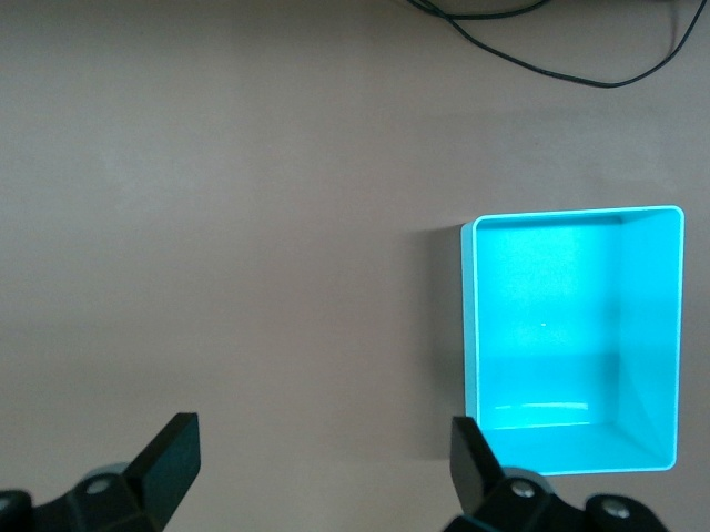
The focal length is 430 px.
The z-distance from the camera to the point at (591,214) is 53.8 cm.
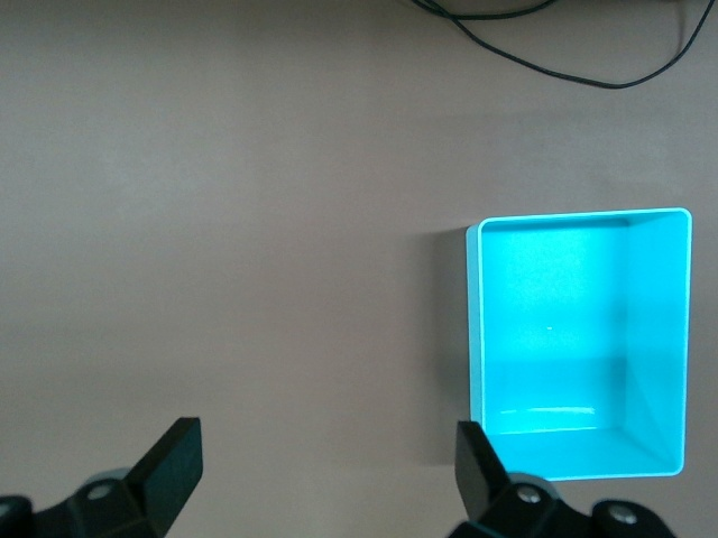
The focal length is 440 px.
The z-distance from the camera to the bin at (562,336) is 60.6 cm.
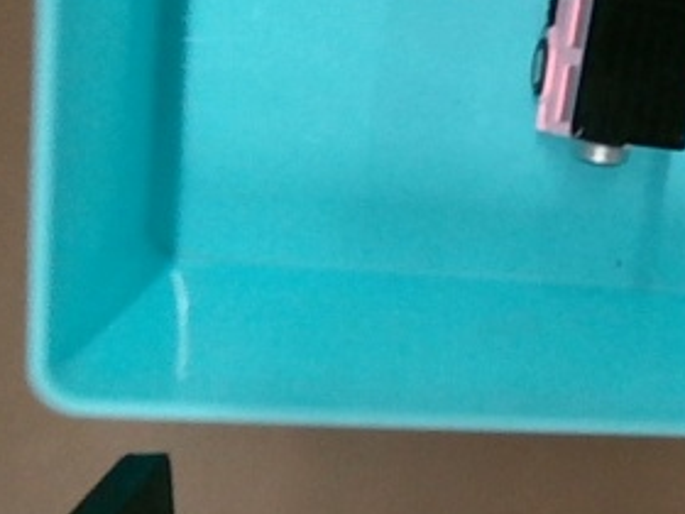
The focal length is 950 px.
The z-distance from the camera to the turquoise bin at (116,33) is 30.1 cm.
